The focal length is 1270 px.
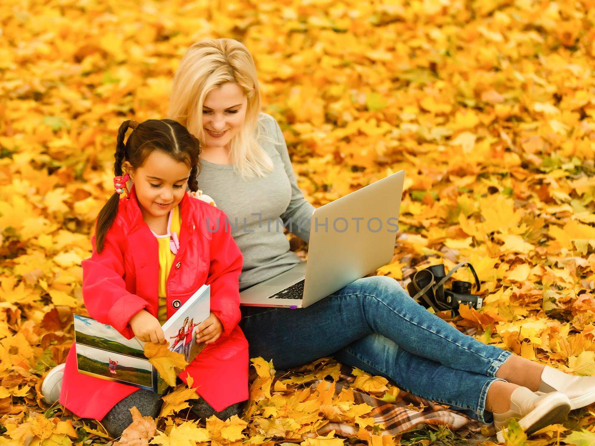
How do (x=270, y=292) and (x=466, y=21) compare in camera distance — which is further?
(x=466, y=21)

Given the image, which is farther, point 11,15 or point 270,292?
point 11,15

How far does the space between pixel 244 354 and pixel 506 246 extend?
181cm

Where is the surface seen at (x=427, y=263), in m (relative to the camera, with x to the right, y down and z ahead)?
(0.61, 0.19, 5.93)

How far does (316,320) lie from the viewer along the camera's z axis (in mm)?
4613

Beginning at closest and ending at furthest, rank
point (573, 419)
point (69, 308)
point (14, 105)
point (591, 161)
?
point (573, 419) < point (69, 308) < point (591, 161) < point (14, 105)

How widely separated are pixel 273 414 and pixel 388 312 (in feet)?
1.77

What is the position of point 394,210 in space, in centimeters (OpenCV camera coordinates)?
(36, -4, 469)

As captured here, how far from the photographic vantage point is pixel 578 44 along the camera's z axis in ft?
32.6

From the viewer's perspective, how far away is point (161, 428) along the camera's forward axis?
433 cm

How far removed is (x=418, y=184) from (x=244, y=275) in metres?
2.42

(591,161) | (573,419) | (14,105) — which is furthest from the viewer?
(14,105)

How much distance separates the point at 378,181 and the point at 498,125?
3886 millimetres

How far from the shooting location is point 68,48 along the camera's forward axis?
10.4 metres

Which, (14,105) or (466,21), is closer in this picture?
(14,105)

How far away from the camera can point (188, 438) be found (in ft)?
12.9

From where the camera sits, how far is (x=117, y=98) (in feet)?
30.1

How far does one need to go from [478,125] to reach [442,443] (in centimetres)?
448

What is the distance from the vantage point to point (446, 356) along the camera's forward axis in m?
4.23

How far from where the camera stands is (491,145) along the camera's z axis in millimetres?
7833

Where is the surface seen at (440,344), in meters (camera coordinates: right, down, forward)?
(0.48, 0.41, 4.24)

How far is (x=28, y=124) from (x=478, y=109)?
305cm

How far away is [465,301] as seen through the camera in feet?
17.0
